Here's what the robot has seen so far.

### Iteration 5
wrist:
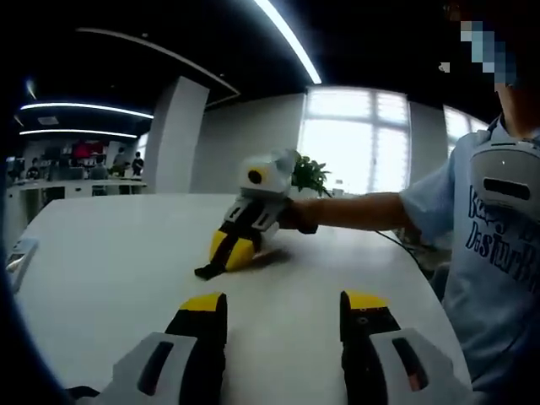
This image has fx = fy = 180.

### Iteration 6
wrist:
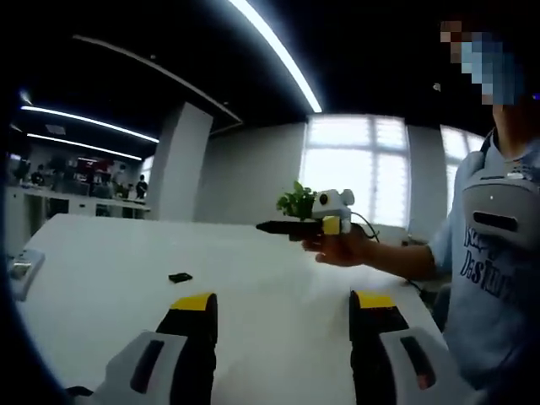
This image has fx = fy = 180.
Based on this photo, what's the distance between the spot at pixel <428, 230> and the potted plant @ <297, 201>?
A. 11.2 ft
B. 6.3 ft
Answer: B.
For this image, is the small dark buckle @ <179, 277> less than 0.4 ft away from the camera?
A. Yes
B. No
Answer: B.
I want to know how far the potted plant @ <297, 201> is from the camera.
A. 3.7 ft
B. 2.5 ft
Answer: A.
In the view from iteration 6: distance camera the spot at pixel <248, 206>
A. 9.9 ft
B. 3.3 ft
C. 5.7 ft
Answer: A.
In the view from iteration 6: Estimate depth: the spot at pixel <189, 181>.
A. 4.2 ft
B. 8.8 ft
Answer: B.
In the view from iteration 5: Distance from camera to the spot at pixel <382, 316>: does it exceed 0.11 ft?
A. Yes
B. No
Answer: A.
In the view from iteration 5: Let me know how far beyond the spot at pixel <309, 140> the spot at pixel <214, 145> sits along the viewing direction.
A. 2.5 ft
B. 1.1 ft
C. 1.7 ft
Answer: A.
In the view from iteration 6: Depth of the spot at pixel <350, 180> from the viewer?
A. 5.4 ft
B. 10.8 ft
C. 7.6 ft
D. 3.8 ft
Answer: C.
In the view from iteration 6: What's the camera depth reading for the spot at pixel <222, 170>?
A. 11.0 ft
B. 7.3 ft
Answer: A.
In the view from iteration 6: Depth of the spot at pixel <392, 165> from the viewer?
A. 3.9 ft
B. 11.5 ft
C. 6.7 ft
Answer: C.
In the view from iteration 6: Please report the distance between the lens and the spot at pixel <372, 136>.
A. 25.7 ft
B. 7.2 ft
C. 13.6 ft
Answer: B.
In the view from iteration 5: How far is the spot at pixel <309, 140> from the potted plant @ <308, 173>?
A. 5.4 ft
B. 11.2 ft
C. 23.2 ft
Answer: A.
